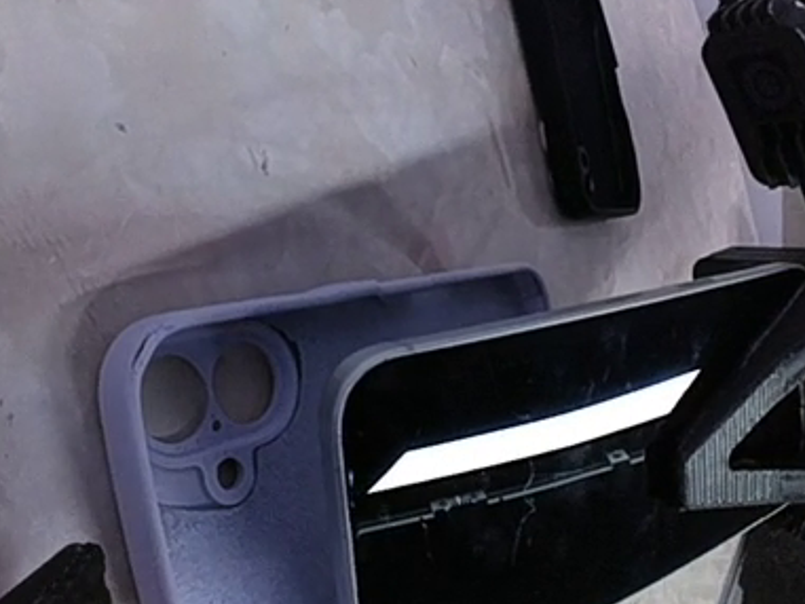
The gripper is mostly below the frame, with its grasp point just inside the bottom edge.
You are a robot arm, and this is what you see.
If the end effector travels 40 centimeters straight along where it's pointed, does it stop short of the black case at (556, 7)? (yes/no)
no

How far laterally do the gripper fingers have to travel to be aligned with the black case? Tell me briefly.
6.0 centimeters to the right or so.

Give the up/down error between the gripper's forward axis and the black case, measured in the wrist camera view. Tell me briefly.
That's 3.3 centimeters up, gripper frame.

